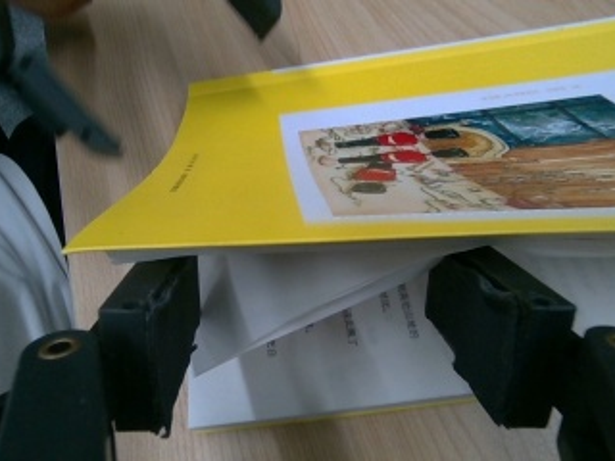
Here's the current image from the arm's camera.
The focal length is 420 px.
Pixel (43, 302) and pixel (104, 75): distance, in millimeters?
around 129 millimeters

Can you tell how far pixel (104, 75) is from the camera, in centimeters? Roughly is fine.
around 22 centimeters

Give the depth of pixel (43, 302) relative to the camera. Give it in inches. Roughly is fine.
around 9 inches

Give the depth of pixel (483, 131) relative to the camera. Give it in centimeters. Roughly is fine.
around 14 centimeters

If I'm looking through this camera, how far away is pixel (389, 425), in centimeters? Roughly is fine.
around 13 centimeters

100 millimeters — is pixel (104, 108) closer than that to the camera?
no

